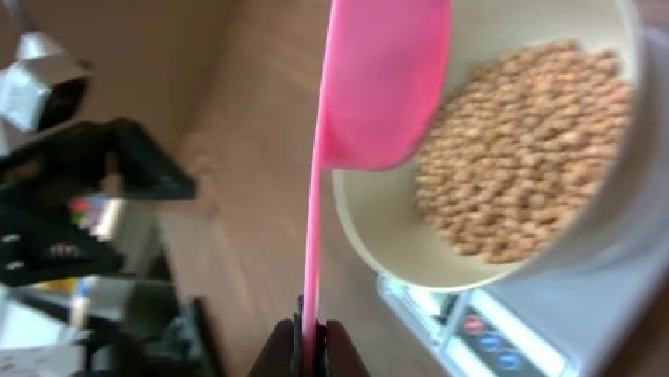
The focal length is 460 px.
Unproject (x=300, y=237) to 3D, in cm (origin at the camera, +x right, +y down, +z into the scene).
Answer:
(-3.8, 5.2, 49.1)

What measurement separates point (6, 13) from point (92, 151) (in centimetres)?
62.6

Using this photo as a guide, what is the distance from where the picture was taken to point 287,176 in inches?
21.46

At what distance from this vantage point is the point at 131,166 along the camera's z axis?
0.348 m

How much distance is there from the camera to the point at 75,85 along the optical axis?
278mm

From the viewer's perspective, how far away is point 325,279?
0.440m

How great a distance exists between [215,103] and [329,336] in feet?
2.635

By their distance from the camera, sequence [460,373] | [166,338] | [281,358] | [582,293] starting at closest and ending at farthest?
[281,358] < [582,293] < [460,373] < [166,338]

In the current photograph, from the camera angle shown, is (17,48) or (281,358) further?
(17,48)

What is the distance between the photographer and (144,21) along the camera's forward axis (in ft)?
2.727

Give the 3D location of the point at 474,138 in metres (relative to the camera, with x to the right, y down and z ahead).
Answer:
(0.076, -0.028, 0.253)

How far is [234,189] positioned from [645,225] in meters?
0.548

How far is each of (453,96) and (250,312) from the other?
0.380 metres

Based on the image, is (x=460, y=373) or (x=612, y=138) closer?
(x=612, y=138)

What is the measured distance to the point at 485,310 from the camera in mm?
272

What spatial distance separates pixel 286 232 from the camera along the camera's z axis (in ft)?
1.701

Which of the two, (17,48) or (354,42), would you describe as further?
(17,48)

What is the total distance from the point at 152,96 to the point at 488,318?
828 millimetres

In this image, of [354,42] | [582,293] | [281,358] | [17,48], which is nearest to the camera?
[281,358]

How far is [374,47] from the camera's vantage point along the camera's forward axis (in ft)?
0.378

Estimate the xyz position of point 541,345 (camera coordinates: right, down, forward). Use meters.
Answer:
(0.106, 0.081, 0.241)

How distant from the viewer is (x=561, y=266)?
0.737 feet

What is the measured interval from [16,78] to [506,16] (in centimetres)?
28.1
